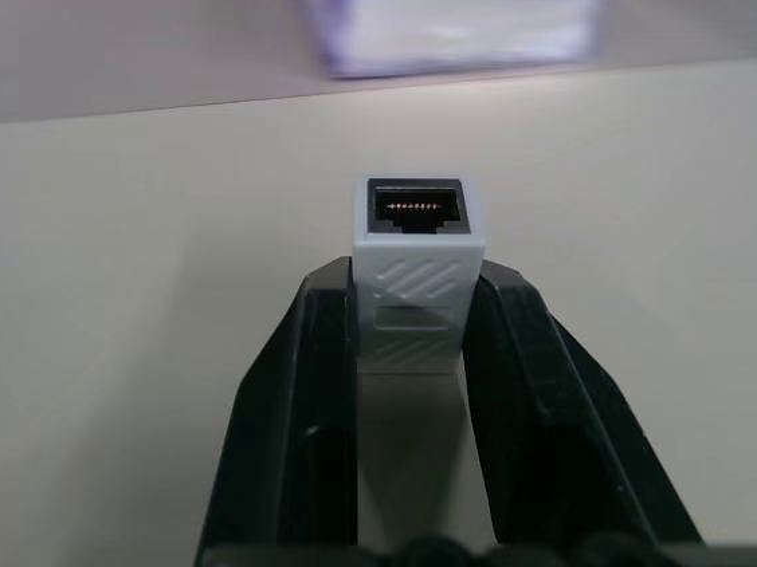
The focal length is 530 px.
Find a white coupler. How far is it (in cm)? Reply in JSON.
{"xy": [415, 274], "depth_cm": 8.1}
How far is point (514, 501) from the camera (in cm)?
6.6
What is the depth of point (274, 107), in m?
0.159
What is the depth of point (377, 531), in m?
0.077
